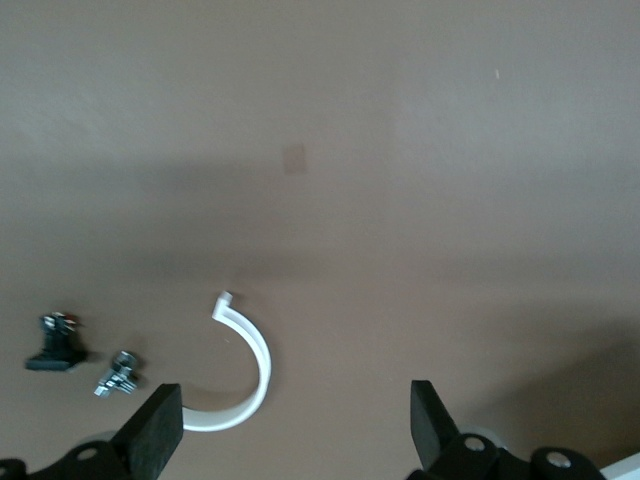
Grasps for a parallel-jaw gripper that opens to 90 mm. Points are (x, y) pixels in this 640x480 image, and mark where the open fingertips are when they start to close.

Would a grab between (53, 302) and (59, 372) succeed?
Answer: Yes

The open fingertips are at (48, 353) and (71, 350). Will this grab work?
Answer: No

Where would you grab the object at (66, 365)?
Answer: [[42, 310], [78, 368]]

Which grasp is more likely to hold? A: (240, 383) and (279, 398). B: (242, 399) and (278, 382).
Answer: A

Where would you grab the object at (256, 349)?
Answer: [[252, 373], [277, 379]]

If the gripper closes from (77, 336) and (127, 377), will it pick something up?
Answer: No

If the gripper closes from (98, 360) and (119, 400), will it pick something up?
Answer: Yes

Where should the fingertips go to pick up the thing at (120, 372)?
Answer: [[101, 365], [143, 391]]

